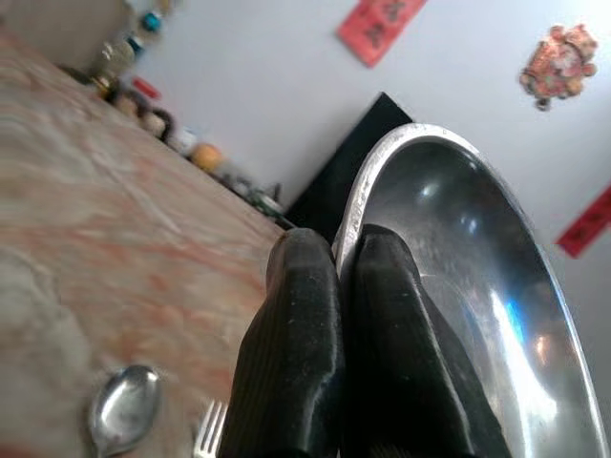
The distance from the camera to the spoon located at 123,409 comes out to 25.4 cm.
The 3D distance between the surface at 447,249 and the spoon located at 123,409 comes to 23.0 cm.
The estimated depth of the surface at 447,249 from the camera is 19.0 cm.
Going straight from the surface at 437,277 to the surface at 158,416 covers 21.6 cm.
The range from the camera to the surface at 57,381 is 24.0 cm.
